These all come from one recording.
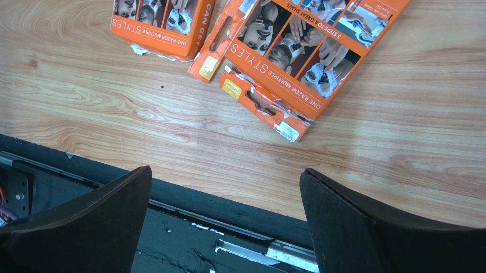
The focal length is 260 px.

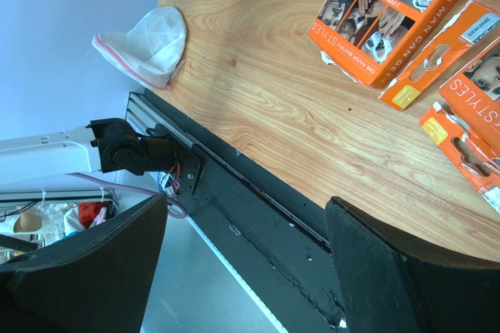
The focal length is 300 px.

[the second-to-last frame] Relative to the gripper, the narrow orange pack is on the left.
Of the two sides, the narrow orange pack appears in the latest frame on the right.
